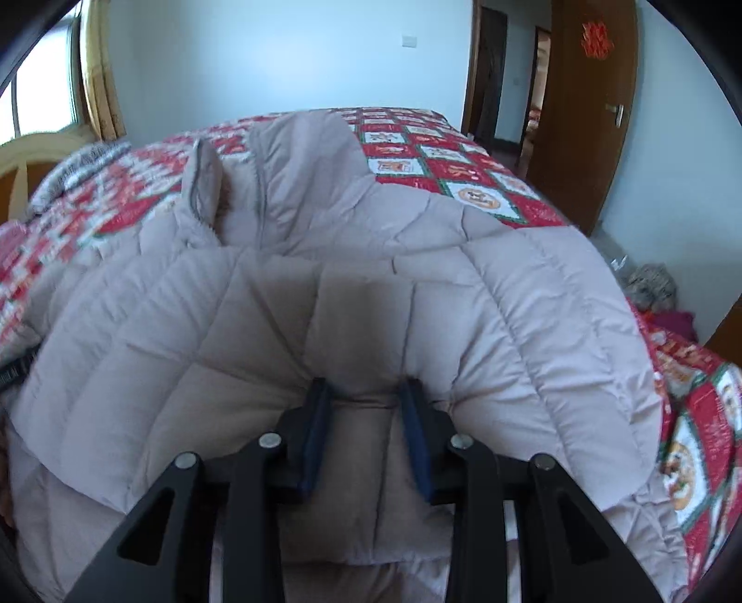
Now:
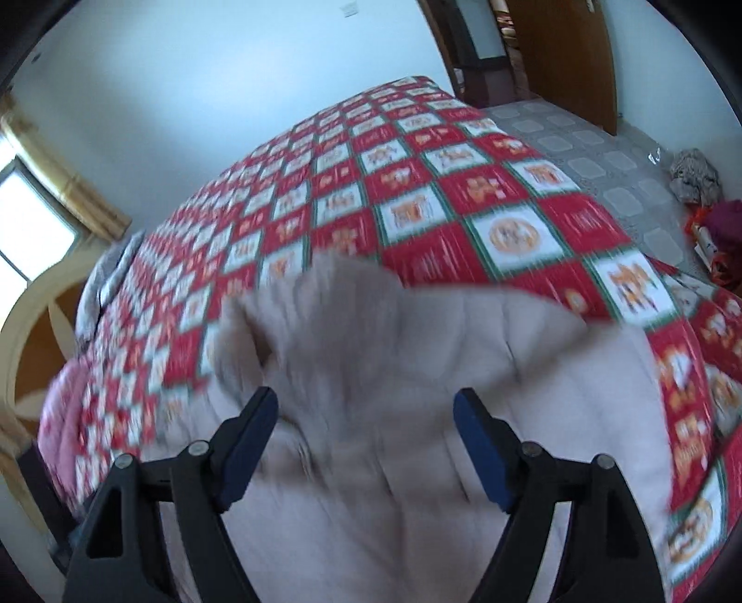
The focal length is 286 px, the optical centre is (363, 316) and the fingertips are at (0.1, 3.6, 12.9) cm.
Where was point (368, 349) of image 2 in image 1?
[326, 208]
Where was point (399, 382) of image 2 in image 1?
[350, 228]
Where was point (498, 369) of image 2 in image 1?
[450, 237]
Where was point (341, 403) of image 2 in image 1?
[284, 235]
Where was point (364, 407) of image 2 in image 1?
[308, 239]
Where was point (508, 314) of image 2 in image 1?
[467, 212]
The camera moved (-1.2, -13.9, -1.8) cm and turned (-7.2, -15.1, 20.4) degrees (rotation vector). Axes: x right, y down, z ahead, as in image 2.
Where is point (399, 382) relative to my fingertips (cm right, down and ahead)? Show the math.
Same point in image 1: (350, 228)
Lens distortion: small
Without the rotation = (350, 228) rotated by (7.2, 15.1, -20.4) degrees = (387, 184)
Parallax in y = 184 - 382 = -198 px
Pixels from centre = 184 - 316 = -132 px
Depth = (focal length * move down - pixels from centre * move ahead) / parallax = (286 * (-13.9) - (-132) * (-1.8)) / (-198) = (-3975.4 - 237.6) / (-198) = -4213 / (-198) = 21.3 cm
Right of the camera ≈ 2.8 cm
Down from the camera ≈ 5.1 cm
Offset = (right, down, depth) - fingertips = (2.8, 5.1, 21.3) - (0.1, 3.6, 12.9) = (2.7, 1.5, 8.4) cm
Between the fingers? no
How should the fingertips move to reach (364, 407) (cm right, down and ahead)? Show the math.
Same point in image 1: (308, 239)
Lens distortion: small
Without the rotation = (308, 239) rotated by (7.2, 15.1, -20.4) degrees = (352, 214)
Parallax in y = 214 - 407 = -193 px
Pixels from centre = 214 - 316 = -102 px
Depth = (focal length * move down - pixels from centre * move ahead) / parallax = (286 * (-13.9) - (-102) * (-1.8)) / (-193) = (-3975.4 - 183.6) / (-193) = -4159 / (-193) = 21.5 cm
Right of the camera ≈ 0.1 cm
Down from the camera ≈ 7.2 cm
Offset = (right, down, depth) - fingertips = (0.1, 7.2, 21.5) - (0.1, 3.6, 12.9) = (0.0, 3.6, 8.6) cm
Between the fingers? no
